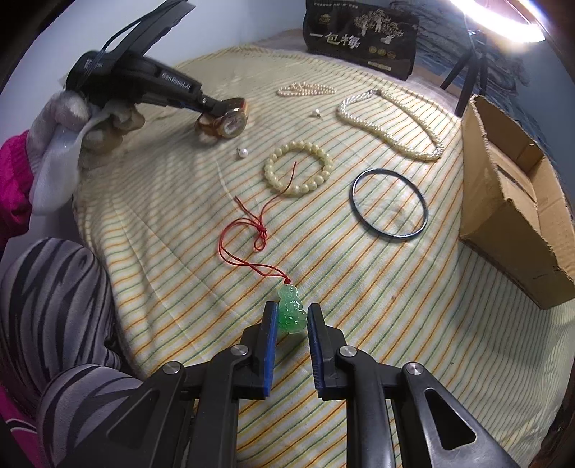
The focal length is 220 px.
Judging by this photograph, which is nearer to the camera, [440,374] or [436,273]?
[440,374]

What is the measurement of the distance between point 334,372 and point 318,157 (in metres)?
0.173

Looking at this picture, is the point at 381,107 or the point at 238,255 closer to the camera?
the point at 238,255

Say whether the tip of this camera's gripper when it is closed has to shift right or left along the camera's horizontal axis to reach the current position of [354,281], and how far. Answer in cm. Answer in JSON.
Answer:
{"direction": "right", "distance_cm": 4.2}

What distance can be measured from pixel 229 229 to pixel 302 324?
0.285 feet

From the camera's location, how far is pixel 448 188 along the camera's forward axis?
0.168m

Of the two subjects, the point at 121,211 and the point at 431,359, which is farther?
the point at 121,211

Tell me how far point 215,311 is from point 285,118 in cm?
20.8

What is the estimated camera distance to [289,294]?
0.431 feet

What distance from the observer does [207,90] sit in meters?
0.264

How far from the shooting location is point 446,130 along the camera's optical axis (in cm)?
21.1

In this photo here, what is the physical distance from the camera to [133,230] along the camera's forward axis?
167mm

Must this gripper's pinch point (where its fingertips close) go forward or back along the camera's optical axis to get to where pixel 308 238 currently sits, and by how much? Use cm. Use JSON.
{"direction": "forward", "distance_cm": 2.5}

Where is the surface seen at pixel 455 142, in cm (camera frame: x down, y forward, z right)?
(-13.9, 20.0, 21.4)

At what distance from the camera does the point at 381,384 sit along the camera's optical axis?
0.180ft

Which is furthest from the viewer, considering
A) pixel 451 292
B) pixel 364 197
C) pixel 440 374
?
pixel 364 197

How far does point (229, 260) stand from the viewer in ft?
0.494

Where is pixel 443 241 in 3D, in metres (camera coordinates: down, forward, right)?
(-0.008, 0.148, 0.125)

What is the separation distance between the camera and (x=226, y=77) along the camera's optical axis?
0.279 meters

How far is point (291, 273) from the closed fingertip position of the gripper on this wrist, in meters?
0.027

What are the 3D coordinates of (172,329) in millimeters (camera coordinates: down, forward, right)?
(55, 130, -81)

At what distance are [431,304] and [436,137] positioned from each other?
0.206 m

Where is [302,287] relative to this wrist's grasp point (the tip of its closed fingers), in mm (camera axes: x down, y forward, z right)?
(-13, 12, 7)

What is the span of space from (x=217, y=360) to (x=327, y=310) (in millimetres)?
84

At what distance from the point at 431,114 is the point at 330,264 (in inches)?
11.13

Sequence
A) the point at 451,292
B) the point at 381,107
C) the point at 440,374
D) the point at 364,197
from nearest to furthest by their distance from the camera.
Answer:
the point at 440,374 < the point at 451,292 < the point at 364,197 < the point at 381,107

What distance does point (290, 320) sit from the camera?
12.1 cm
